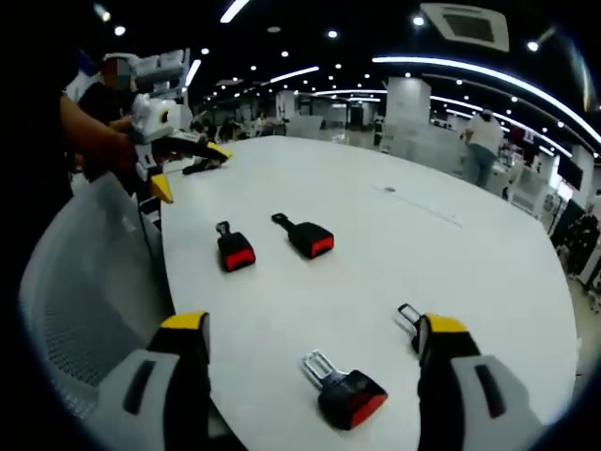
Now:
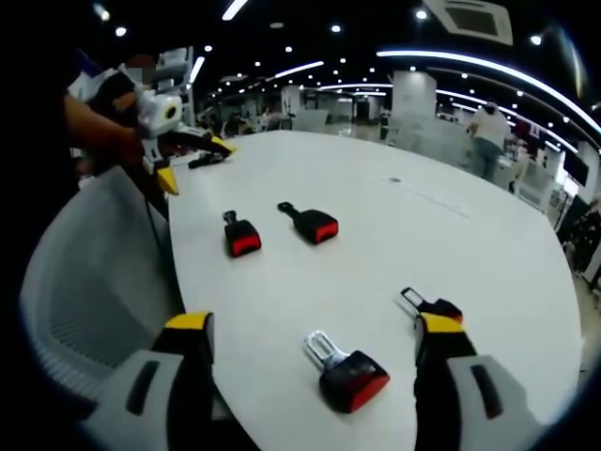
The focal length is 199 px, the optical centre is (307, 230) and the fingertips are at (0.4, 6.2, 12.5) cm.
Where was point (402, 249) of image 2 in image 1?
[398, 262]
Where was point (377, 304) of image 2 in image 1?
[374, 321]
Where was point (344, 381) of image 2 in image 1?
[342, 399]
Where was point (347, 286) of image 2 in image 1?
[344, 302]
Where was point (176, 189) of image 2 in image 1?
[170, 197]
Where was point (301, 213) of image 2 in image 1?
[296, 226]
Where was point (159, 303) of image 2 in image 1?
[151, 310]
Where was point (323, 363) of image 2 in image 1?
[321, 382]
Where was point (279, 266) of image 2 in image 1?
[273, 281]
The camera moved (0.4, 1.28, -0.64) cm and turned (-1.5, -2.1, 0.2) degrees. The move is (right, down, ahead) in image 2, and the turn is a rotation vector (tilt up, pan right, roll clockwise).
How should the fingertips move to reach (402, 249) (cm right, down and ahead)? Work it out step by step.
In image 1: (398, 262)
Lens distortion: small
With the camera's turn undone = (398, 262) rotated by (1.5, 2.1, -0.2) degrees = (407, 257)
Disparity in y = 257 - 249 = 8 px, too small to triangulate
Depth by eye: about 29.7 cm
Right of the camera: about 15.5 cm
Down from the camera: about 3.1 cm
Offset = (right, down, depth) - fingertips = (15.5, 3.1, 29.7) - (0.4, 6.2, 12.5) = (15.1, -3.1, 17.2) cm
Would closing now pinch that exact spot? no
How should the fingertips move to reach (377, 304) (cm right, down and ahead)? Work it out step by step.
In image 1: (374, 321)
Lens distortion: too large to triangulate
Depth by eye: about 21.4 cm
Right of the camera: about 8.3 cm
Down from the camera: about 8.9 cm
Offset = (right, down, depth) - fingertips = (8.3, 8.9, 21.4) - (0.4, 6.2, 12.5) = (7.9, 2.7, 8.9) cm
Would closing now pinch that exact spot? no
